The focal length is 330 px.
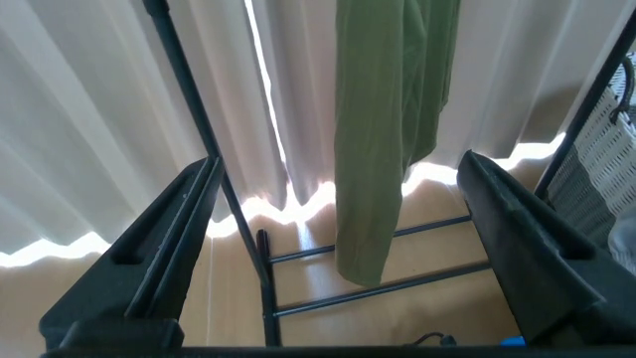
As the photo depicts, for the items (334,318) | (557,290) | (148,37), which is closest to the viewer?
(557,290)

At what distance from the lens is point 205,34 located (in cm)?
65.9

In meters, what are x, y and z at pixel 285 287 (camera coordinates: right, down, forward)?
(-0.088, 0.315, 0.938)

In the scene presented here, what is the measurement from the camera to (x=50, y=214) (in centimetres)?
93.8

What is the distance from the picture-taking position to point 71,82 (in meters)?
0.683

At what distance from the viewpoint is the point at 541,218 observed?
0.476ft

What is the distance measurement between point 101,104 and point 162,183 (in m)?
0.266

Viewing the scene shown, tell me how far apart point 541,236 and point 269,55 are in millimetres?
672

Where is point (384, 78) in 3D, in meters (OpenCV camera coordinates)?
(0.069, -0.103, 0.324)

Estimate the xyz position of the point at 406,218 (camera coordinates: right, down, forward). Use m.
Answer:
(0.301, 0.127, 1.064)

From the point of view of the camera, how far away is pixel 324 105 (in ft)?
2.723

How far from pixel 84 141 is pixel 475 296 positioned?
1.094 m

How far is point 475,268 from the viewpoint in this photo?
92.7 cm

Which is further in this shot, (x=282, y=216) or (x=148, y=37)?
(x=282, y=216)

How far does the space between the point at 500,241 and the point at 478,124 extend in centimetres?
89.9

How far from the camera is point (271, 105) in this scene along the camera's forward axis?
80.4cm

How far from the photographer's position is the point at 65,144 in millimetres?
779

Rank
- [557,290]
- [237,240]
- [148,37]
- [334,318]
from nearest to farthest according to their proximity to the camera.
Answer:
[557,290]
[148,37]
[334,318]
[237,240]

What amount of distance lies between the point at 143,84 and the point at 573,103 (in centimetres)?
116.6

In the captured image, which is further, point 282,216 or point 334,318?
point 282,216

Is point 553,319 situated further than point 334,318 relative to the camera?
No

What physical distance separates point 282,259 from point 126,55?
2.195 ft

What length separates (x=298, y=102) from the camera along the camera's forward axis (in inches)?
31.75
